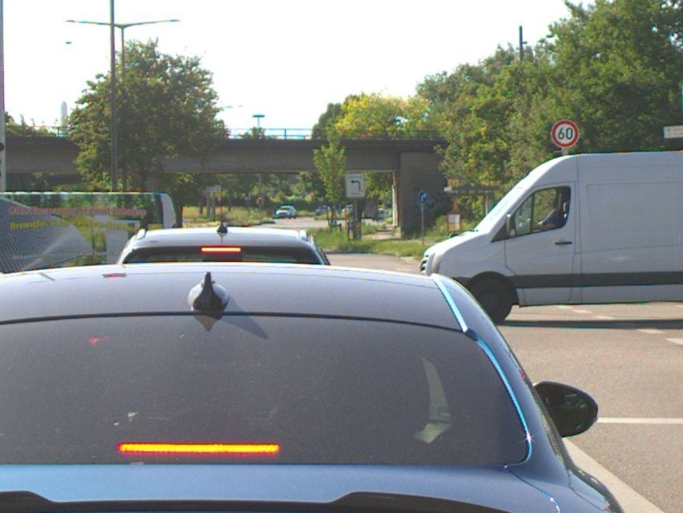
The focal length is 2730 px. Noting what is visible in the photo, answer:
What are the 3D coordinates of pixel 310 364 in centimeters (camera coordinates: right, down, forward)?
(-6, 20, 521)

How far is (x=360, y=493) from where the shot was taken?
488cm

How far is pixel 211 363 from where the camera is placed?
5.08 metres

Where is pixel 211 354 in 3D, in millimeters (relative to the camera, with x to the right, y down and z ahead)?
(-226, 170, 4763)

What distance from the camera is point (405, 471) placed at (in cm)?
484

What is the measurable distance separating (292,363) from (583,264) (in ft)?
121

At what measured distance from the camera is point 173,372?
498cm

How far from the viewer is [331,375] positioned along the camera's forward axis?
5.24m

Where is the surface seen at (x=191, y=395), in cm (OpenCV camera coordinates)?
(-26, 24, 478)

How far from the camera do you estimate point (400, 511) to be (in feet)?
15.6

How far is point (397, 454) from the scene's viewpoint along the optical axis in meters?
5.00

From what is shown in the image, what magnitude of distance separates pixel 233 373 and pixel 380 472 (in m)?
0.39

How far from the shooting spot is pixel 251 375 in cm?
519

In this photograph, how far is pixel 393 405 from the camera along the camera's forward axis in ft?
16.9
